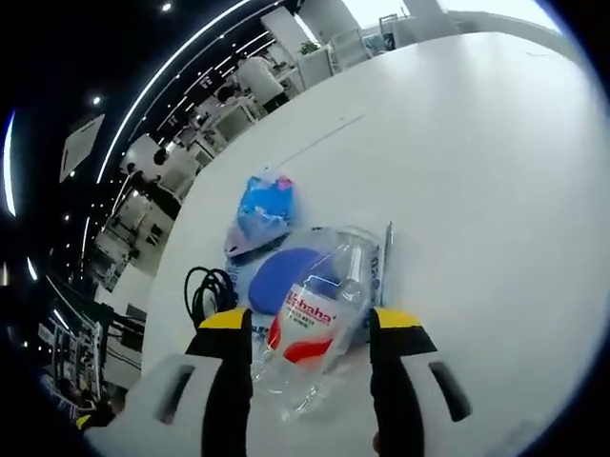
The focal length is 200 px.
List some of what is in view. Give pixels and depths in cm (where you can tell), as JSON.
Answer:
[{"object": "thin pen-like stick", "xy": [387, 257]}, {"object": "flat round blue disc", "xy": [282, 271], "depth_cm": 21.0}, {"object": "coiled black cable", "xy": [202, 288]}]

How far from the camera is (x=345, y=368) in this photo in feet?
0.426

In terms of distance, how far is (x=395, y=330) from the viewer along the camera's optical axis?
0.076 meters

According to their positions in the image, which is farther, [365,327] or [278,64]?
[278,64]

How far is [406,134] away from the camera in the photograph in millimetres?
249

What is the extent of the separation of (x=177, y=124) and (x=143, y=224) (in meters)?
2.882

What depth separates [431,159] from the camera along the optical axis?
201 mm

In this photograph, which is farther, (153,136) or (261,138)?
(153,136)

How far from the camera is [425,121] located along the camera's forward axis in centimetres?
24.2

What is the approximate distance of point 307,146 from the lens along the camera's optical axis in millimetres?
389

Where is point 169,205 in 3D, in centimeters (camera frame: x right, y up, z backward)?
(-248.1, 34.1, -295.4)

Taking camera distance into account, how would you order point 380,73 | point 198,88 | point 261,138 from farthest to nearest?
1. point 198,88
2. point 261,138
3. point 380,73

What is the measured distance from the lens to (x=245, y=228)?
23.4 cm

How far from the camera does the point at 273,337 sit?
0.116 metres

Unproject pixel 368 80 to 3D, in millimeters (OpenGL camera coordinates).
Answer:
(179, 433, -473)

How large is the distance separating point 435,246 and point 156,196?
381.5 cm

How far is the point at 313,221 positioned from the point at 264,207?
64mm

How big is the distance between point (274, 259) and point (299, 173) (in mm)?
171
